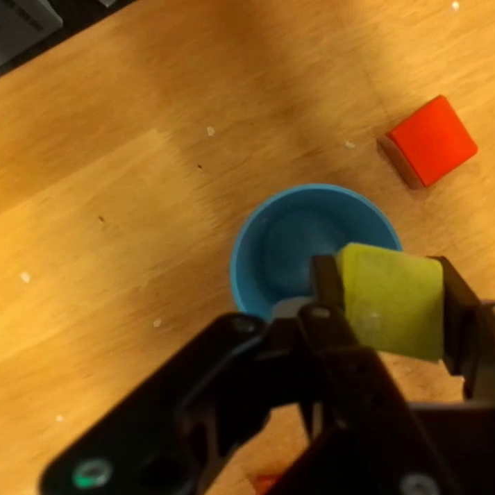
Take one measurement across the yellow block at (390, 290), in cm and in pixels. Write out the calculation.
Actual size ≈ 3.1 cm
Opposite edges: (390, 249), (390, 353)
Size in pixels = 353 - 249 = 104 px
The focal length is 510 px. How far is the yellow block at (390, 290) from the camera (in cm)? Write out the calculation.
Depth = focal length × actual size / size in pixels = 510 × 3.1 / 104 = 15.2 cm
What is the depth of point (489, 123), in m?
0.328
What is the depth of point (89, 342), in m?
0.330
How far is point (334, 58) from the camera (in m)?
0.324
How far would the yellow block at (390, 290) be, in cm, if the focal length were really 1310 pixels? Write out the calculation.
Depth = focal length × actual size / size in pixels = 1310 × 3.1 / 104 = 39.0 cm
